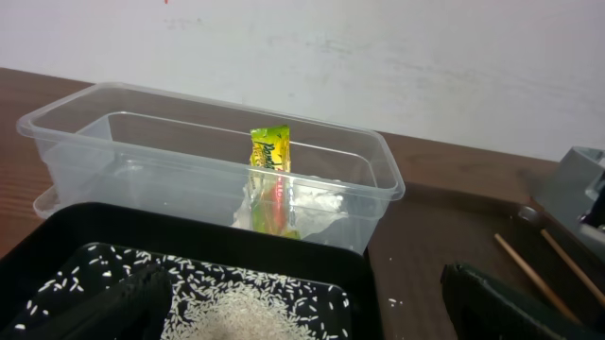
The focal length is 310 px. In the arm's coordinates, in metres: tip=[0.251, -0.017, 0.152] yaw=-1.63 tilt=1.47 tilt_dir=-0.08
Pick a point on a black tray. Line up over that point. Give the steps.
Black tray: pixel (89, 223)
Spot straight below the gripper: below the picture
Gap right in the picture ≈ -0.160 m
Gap up in the picture ≈ 0.136 m
Picture right, in the arm's axes = (cos(yaw), sin(yaw)) = (cos(-1.63), sin(-1.63)) = (-0.059, -0.998)
Picture up, in the arm's axes = (-sin(yaw), cos(yaw)) = (0.998, -0.059)
Move = gap right · picture right + gap up · picture up = -0.160 · (-0.059, -0.998) + 0.136 · (0.998, -0.059) = (0.145, 0.152) m
Goal = tip + move = (0.251, -0.017) + (0.145, 0.152) = (0.396, 0.135) m
Distance to move = √(0.145² + 0.152²) = 0.210 m
Lined up to begin with (within 0.02 m)? 0.210 ≥ 0.02, so no
